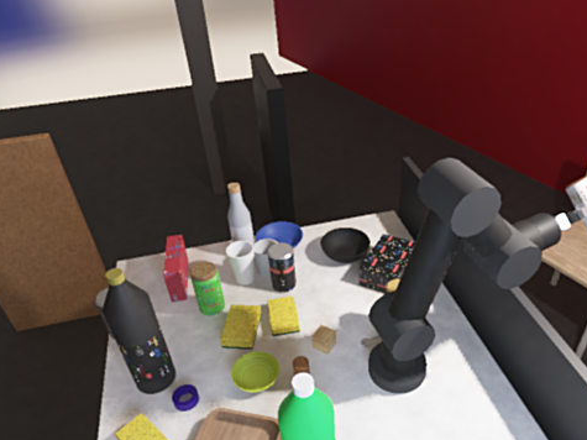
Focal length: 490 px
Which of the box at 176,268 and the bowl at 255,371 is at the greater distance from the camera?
box
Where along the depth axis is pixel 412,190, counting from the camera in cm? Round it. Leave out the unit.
144
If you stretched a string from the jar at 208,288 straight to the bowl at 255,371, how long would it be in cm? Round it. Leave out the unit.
23
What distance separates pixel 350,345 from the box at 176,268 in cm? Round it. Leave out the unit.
48
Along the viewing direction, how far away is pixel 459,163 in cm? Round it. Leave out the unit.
84
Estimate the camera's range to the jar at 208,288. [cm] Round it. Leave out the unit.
119
